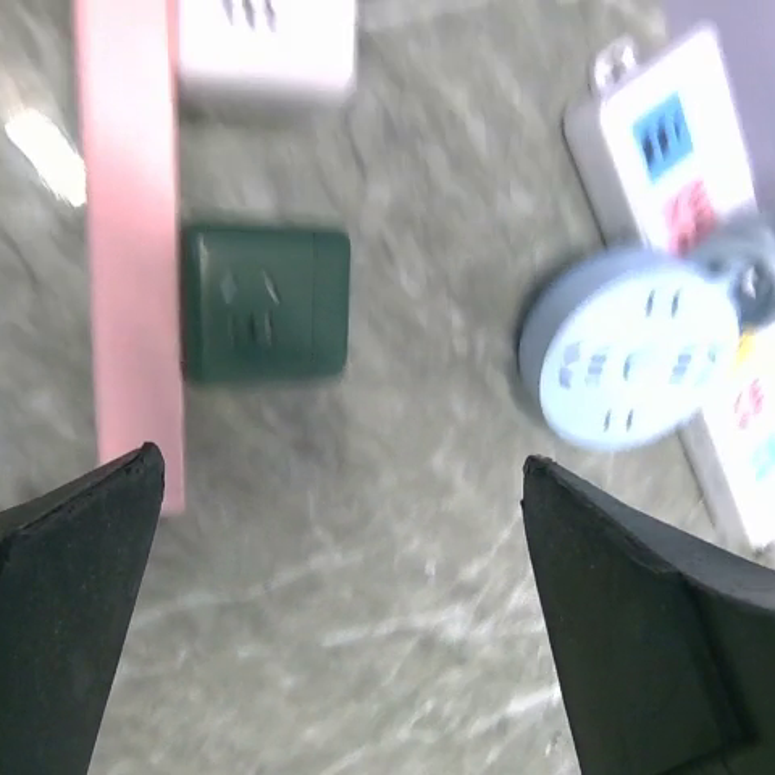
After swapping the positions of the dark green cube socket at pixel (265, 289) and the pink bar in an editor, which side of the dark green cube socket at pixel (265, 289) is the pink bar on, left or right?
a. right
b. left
a.
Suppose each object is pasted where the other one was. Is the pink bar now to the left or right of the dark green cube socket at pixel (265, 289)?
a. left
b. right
b.
